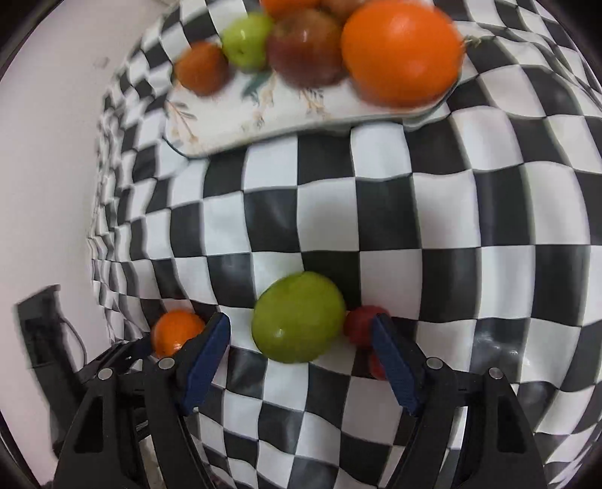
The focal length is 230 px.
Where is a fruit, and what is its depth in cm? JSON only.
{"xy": [300, 315], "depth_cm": 11.6}
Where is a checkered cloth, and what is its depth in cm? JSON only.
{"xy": [465, 223], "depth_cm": 10.4}
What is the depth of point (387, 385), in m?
0.117
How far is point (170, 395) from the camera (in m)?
0.054
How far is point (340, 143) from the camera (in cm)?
13.9
